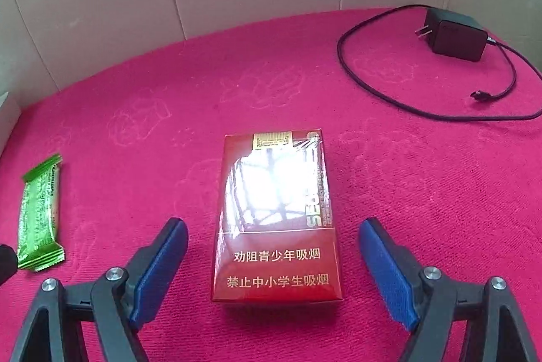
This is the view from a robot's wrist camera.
Question: The glossy cellophane-wrapped red pack width (centimetres)? Roughly is fine.
Answer: 5 cm

Question: depth of the glossy cellophane-wrapped red pack
(in centimetres) Roughly is fine.
Answer: 9 cm

